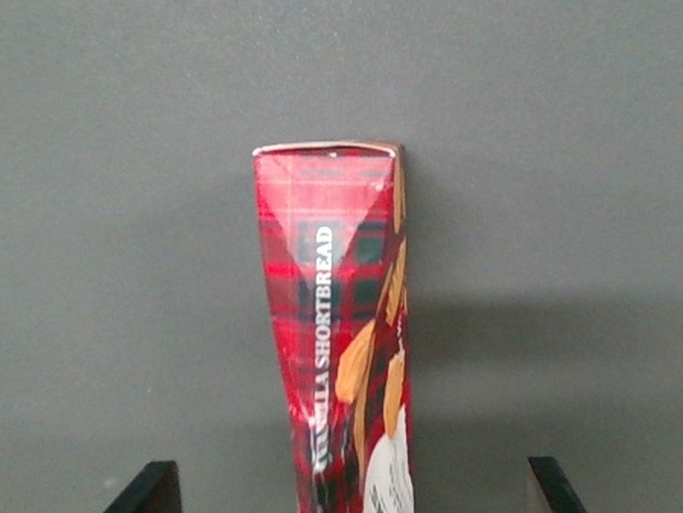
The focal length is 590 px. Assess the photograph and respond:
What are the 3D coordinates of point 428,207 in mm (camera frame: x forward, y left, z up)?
(270, -40, 22)

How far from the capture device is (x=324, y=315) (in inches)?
6.63

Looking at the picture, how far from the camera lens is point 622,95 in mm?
255

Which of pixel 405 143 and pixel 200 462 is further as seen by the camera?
pixel 200 462

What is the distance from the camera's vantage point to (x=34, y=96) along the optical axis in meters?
0.276

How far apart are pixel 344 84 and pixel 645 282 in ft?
0.551

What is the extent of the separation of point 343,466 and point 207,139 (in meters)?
0.163

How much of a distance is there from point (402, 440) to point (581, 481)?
104 millimetres

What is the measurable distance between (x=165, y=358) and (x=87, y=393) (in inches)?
1.74

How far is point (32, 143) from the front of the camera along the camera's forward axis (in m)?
0.280

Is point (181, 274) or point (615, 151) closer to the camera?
point (615, 151)

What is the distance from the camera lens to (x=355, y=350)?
6.80 inches

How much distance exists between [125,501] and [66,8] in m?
0.224

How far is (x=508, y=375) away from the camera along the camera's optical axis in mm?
282

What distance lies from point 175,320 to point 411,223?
12.2 cm

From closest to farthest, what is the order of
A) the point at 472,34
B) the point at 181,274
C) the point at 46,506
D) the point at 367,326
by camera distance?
the point at 367,326, the point at 472,34, the point at 181,274, the point at 46,506

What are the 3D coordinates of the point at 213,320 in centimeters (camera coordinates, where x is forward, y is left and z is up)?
(28.8, 6.1, -3.1)

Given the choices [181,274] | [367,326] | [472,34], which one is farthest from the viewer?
[181,274]

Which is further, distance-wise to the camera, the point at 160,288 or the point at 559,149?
the point at 160,288

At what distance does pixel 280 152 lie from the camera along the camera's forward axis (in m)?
0.170

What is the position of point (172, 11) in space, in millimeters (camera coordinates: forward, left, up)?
(265, 72, 106)

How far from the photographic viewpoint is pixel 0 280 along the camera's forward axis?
293mm

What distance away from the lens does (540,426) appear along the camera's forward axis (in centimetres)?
28.5
